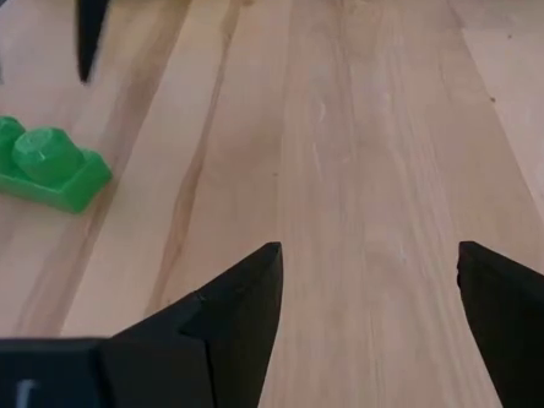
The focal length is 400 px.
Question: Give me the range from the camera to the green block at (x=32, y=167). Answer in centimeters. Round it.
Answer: 19 centimetres.

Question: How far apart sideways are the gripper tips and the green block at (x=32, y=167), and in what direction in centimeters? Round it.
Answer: Left 16 centimetres.

